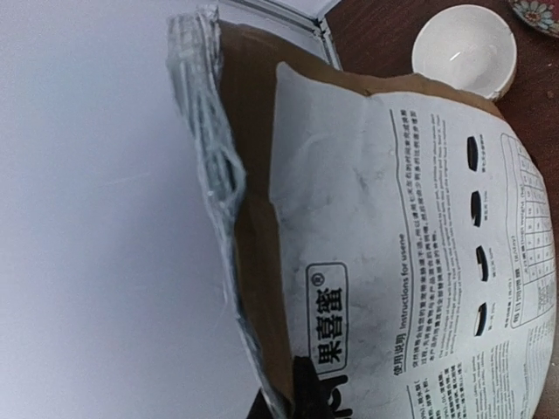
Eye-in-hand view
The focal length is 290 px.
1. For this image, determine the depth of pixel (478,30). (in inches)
Approx. 8.7 inches.
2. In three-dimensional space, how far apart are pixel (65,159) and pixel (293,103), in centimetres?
Approx. 26.7 centimetres.
